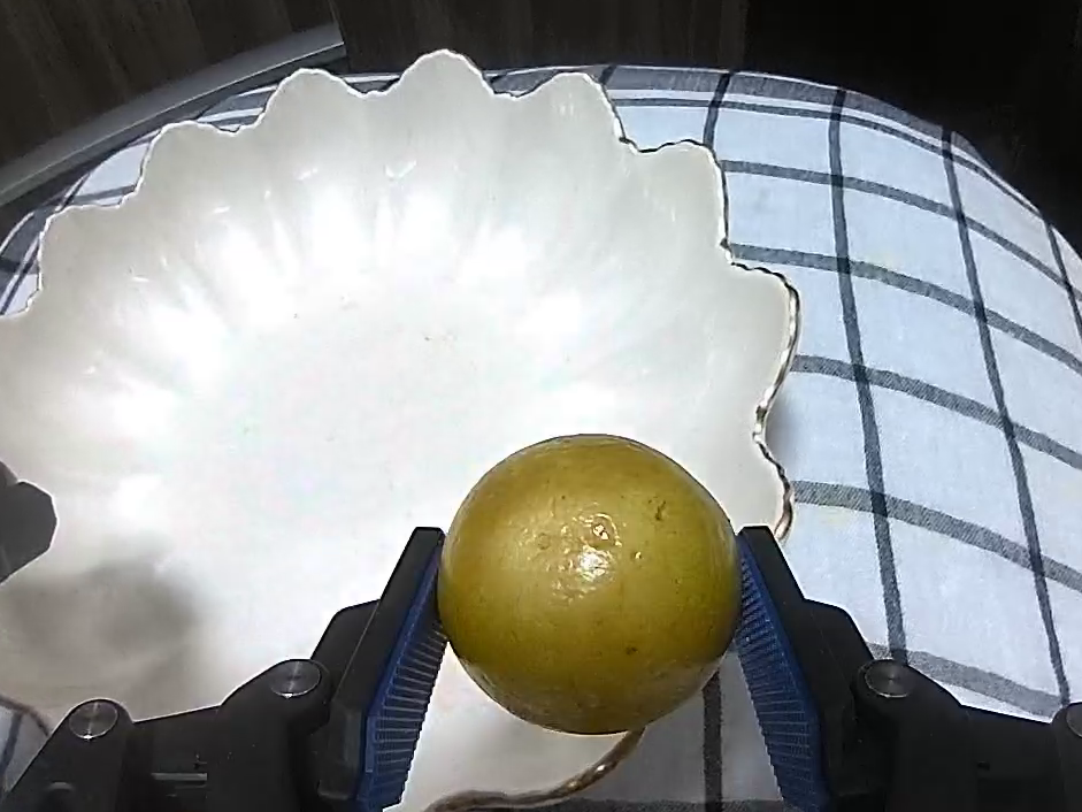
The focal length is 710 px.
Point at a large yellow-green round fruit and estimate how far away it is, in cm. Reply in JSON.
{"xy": [589, 565], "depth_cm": 8.7}
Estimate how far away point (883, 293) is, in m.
0.268
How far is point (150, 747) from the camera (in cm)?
6.1
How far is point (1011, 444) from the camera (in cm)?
22.1
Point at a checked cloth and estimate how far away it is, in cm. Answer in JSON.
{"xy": [959, 420], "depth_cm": 23.0}
